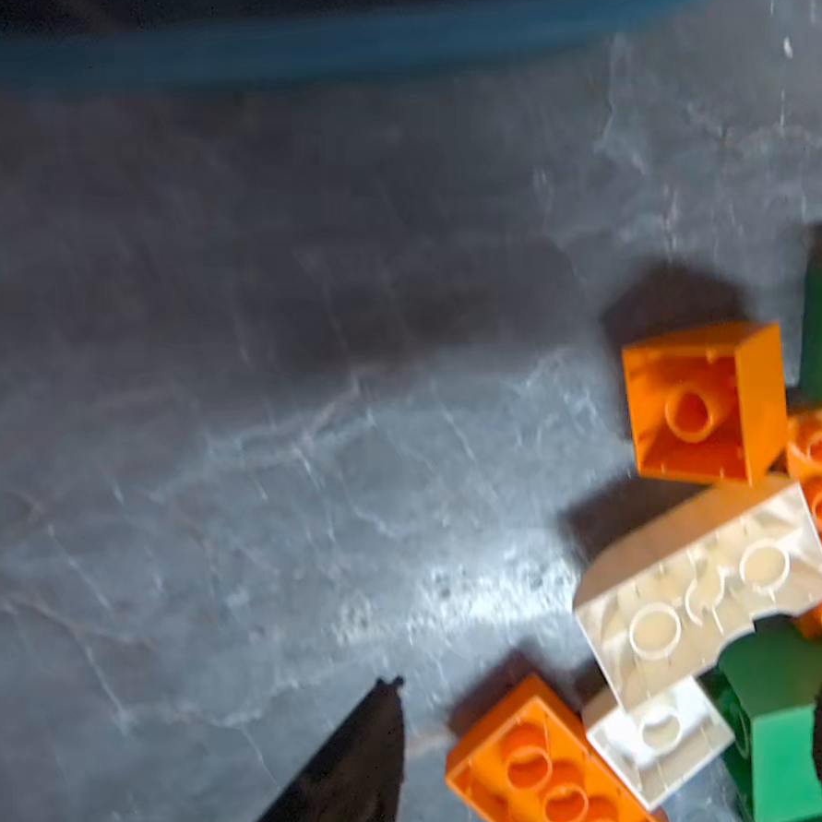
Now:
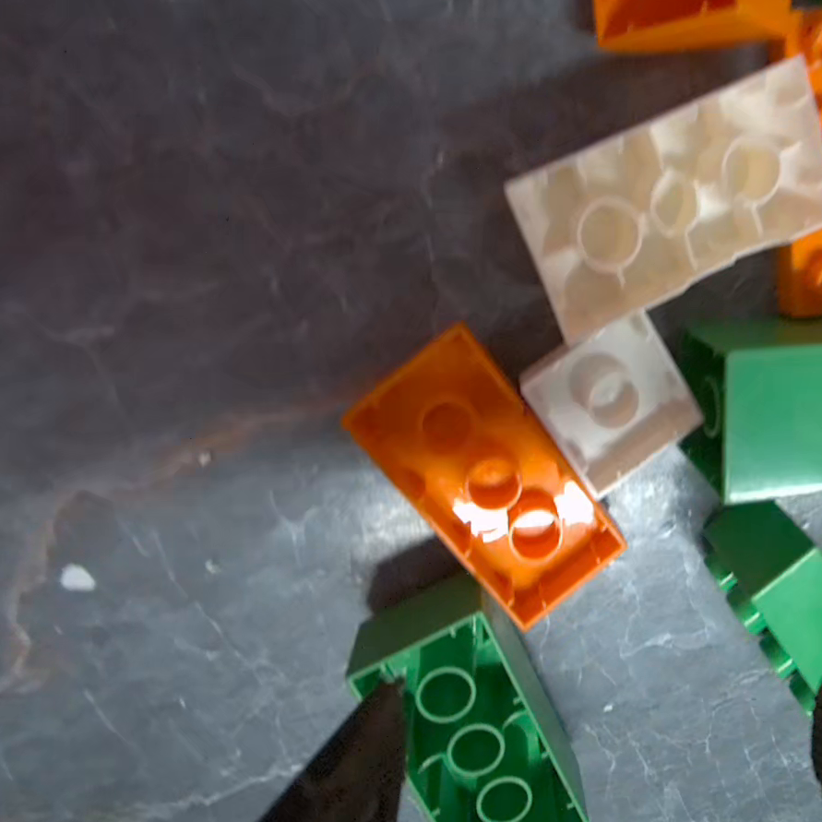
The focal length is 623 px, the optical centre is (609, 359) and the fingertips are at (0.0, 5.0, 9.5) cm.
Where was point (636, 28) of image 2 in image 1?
[667, 468]
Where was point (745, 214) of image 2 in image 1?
[761, 596]
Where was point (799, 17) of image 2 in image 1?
[794, 425]
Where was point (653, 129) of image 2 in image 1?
[685, 552]
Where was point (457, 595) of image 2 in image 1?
out of view
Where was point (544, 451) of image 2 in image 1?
[606, 778]
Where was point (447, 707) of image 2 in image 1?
out of view
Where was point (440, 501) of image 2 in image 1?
out of view
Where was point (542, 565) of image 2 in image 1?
out of view
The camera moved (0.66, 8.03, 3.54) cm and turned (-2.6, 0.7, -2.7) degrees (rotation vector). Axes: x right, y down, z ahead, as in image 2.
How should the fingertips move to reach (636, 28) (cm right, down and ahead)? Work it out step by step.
Same point in image 1: (667, 468)
Lens distortion: small
Corrected for the turn = (667, 468) rotated by (2.6, -0.7, 2.7) degrees = (654, 441)
Shift in y = 441 - 28 = 413 px
Pixels from centre = 441 - 359 = 82 px
Depth = (focal length * move down - pixels from centre * move ahead) / shift = (623 * 8.03 - 82 * 3.54) / 413 = (5002.69 - 290.28) / 413 = 4712.41 / 413 = 11.4 cm
Right of the camera: about 0.5 cm
Down from the camera: about -5.7 cm
Offset = (right, down, depth) - fingertips = (0.5, -5.7, 11.4) - (0.0, 5.0, 9.5) = (0.5, -10.7, 1.9) cm
If I closed now, would that point be between the fingertips? no
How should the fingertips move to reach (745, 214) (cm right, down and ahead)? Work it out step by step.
Same point in image 1: (761, 596)
Lens distortion: small
Corrected for the turn = (761, 596) rotated by (2.6, -0.7, 2.7) degrees = (740, 570)
Shift in y = 570 - 214 = 356 px
Pixels from centre = 570 - 359 = 211 px
Depth = (focal length * move down - pixels from centre * move ahead) / shift = (623 * 8.03 - 211 * 3.54) / 356 = (5002.69 - 746.94) / 356 = 4255.75 / 356 = 12.0 cm
Right of the camera: about 2.6 cm
Down from the camera: about -2.6 cm
Offset = (right, down, depth) - fingertips = (2.6, -2.6, 12.0) - (0.0, 5.0, 9.5) = (2.6, -7.6, 2.5) cm
If I closed now, would that point be between the fingertips? no
